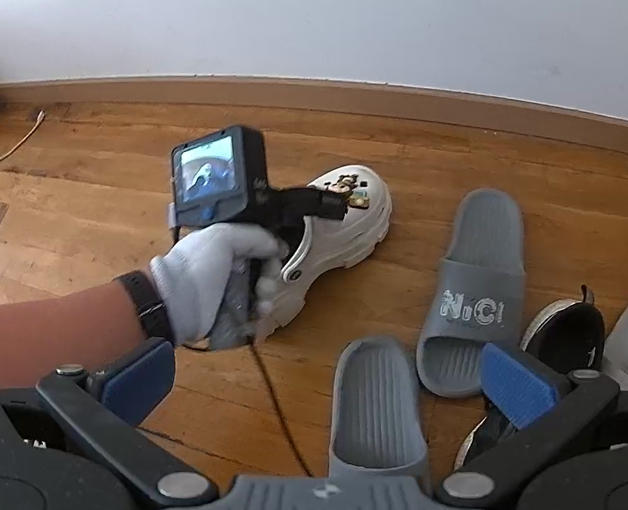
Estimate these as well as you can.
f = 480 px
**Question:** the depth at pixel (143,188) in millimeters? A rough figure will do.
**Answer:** 712 mm

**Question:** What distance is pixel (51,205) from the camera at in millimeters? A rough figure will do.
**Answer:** 733 mm

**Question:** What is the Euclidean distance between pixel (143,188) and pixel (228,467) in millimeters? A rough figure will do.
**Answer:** 437 mm

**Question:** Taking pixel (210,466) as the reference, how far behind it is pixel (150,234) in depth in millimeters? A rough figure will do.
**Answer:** 169 mm

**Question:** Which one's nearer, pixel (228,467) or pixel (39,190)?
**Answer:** pixel (228,467)

